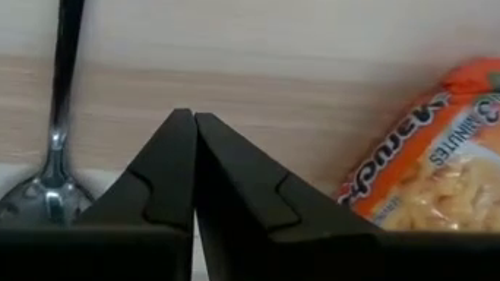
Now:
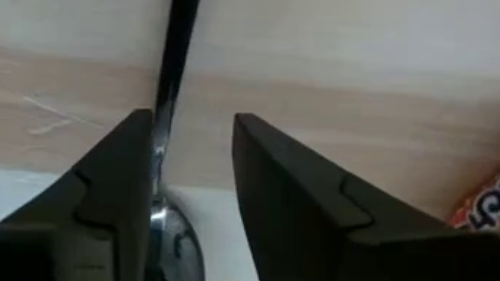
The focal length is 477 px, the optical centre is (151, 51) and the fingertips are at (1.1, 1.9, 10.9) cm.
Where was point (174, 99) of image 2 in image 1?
[69, 89]
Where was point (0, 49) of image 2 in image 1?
out of view
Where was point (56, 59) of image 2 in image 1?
out of view
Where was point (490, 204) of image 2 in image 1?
[365, 173]
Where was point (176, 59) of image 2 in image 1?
[67, 54]
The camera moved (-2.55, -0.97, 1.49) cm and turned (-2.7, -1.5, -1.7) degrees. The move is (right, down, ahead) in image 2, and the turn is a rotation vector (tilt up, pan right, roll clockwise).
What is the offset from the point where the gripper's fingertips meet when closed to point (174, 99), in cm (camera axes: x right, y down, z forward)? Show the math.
Match in image 1: (69, 89)
Lens distortion: small
Corrected for the turn = (69, 89) rotated by (2.7, 1.5, 1.7) degrees = (81, 64)
Disparity in x = 81 - 174 = -93 px
Pixels from centre = 81 - 151 = -70 px
Depth = (focal length · move right - pixels from centre · move ahead) / disparity = (477 · (-2.55) - (-70) · 1.49) / (-93) = (-1216.35 - (-104.3)) / (-93) = -1112.05 / (-93) = 12.0 cm
Right of the camera = (x - centre x) · depth / focal length = (174 - 151) · 12.0 / 477 = 0.6 cm
Down from the camera = (y - centre y) · depth / focal length = (99 - 51) · 12.0 / 477 = 1.2 cm
Offset = (right, down, depth) - fingertips = (0.6, 1.2, 12.0) - (1.1, 1.9, 10.9) = (-0.5, -0.7, 1.1) cm
Would closing now pinch that exact spot? maybe
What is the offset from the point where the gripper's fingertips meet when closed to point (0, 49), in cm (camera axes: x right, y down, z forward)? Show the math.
Match in image 1: out of view, so can't triangulate
Estimated depth ≈ 12.3 cm
Right of the camera = (x - centre x) · depth / focal length = (0 - 151) · 12.3 / 477 = -3.9 cm
Down from the camera = (y - centre y) · depth / focal length = (49 - 51) · 12.3 / 477 = -0.1 cm
Offset = (right, down, depth) - fingertips = (-3.9, -0.1, 12.3) - (1.1, 1.9, 10.9) = (-5.0, -2.0, 1.4) cm
Would closing now pinch that exact spot? no
